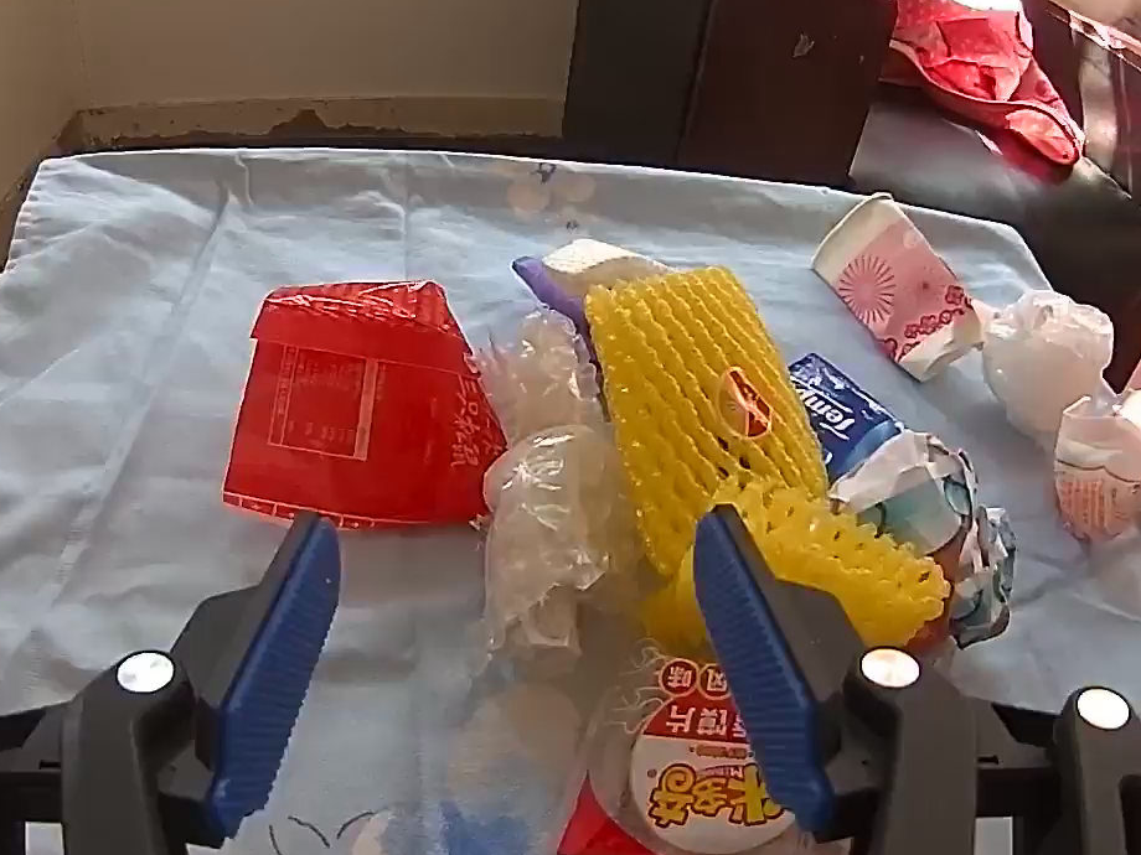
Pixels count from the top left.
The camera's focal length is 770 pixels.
From where the camera sits, is the snack cup lid farther or closer than the blue tissue pack?
Answer:
closer
Which way must the red wrapper move to reach the light blue cloth at <57, 483>, left or right?
Answer:
left
From where the camera sits, is the red wrapper farther or closer than the snack cup lid?
Answer:
farther
Moving the pink paper cup horizontally to reach the snack cup lid: right or left?
Answer:
left
can you tell me if the light blue cloth at <57, 483> is down or up from the snack cup lid in the picture?
Answer:
up
